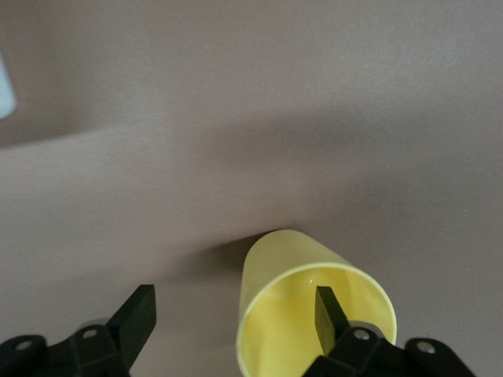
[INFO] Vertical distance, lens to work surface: 20 cm.
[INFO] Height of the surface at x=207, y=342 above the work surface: 0 cm.
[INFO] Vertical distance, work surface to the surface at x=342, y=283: 4 cm.
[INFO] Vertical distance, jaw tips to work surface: 5 cm.
